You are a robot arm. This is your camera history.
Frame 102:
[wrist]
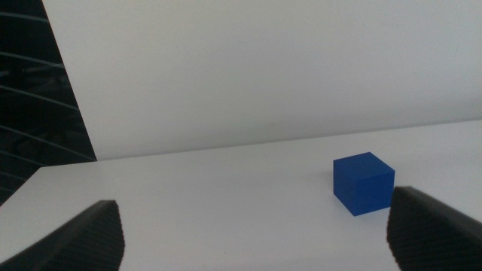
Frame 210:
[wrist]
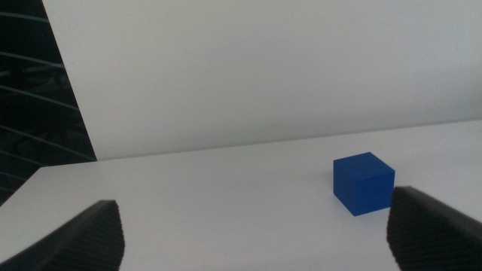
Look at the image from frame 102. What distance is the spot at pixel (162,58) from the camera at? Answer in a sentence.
It's roughly 574mm from the lens.
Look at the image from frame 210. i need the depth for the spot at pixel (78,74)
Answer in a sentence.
The camera is 578mm from the spot at pixel (78,74).
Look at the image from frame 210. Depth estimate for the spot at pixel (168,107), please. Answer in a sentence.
It's roughly 613mm from the lens.
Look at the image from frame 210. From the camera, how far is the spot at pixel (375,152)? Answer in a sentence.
It's 535mm away.
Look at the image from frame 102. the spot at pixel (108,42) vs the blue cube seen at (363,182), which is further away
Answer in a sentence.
The spot at pixel (108,42) is further.
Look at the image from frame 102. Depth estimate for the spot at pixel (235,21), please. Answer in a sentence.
It's roughly 555mm from the lens.
